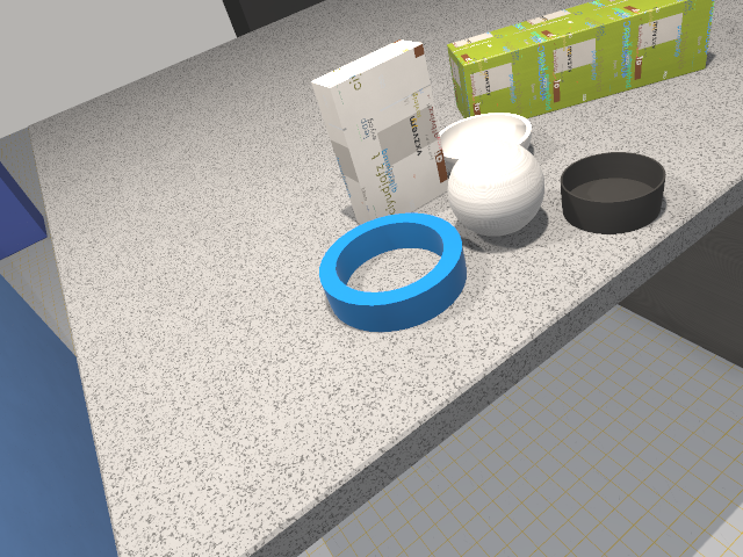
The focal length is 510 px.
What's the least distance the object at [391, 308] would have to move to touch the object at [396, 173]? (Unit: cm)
1.6
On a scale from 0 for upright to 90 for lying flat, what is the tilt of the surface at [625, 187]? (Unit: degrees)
90
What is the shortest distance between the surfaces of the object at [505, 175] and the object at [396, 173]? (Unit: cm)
4.1
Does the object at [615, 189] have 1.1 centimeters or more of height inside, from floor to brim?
yep
